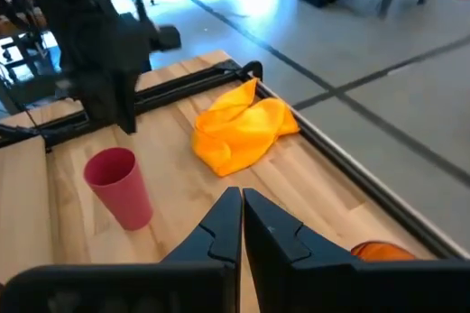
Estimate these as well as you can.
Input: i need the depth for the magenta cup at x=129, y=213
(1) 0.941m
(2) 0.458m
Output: 2
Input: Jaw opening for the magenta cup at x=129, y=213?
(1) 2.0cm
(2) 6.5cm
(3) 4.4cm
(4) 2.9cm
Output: 2
